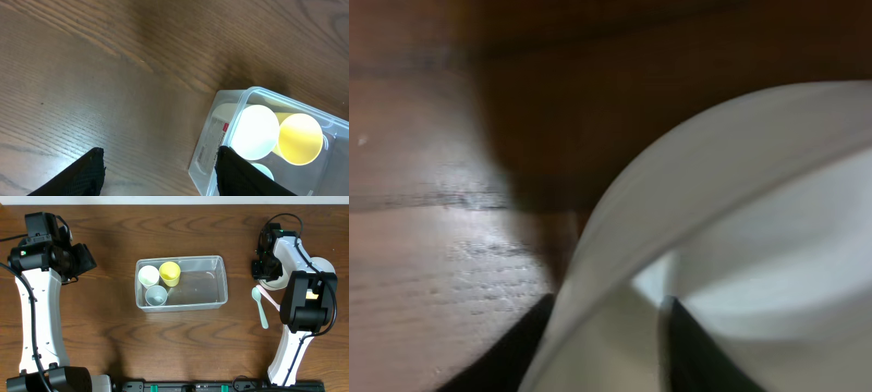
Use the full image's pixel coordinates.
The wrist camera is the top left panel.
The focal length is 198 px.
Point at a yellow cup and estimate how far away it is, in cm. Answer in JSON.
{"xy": [299, 138], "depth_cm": 30.0}
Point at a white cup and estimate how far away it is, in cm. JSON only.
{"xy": [254, 132], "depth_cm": 27.5}
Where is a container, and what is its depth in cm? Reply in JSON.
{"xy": [207, 150], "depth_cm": 30.1}
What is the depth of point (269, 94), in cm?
26.4
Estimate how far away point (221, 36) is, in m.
0.35
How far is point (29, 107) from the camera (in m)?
0.29
